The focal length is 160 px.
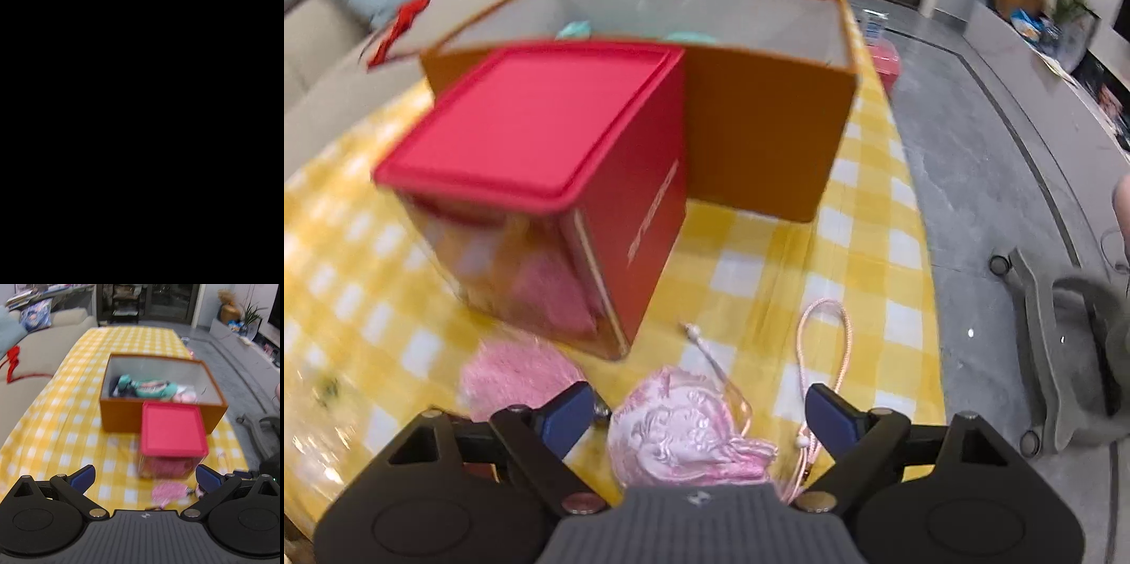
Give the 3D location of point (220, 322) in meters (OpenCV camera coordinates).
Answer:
(1.184, -1.535, 1.848)

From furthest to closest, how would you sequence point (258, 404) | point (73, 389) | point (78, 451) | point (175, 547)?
point (258, 404) > point (73, 389) > point (78, 451) > point (175, 547)

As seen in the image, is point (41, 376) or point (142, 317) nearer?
point (41, 376)

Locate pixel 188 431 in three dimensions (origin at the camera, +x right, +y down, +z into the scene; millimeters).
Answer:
(85, 13, 272)

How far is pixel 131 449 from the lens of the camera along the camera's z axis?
14.46 inches

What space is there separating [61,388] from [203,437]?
460 millimetres

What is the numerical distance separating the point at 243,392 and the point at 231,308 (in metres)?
1.44

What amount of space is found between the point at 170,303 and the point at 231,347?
4.262 feet

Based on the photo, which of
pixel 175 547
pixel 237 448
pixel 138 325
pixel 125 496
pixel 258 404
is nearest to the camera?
pixel 175 547

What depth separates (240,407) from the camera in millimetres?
1076

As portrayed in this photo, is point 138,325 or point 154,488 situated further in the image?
point 138,325

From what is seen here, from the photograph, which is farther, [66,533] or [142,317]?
[142,317]

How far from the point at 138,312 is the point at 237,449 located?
2487 millimetres

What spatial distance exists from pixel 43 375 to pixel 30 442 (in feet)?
1.19

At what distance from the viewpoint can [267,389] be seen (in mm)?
1210

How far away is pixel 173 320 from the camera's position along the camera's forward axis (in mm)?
2310

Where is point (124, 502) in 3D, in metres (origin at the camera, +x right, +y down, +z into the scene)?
(-0.031, 0.155, 0.291)

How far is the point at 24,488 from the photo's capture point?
7.1 cm

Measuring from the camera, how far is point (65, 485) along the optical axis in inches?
3.03

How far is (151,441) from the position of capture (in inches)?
10.05

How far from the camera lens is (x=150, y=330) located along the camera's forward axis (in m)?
0.88

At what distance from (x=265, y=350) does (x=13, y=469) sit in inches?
91.00

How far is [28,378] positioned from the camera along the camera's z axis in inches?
21.17
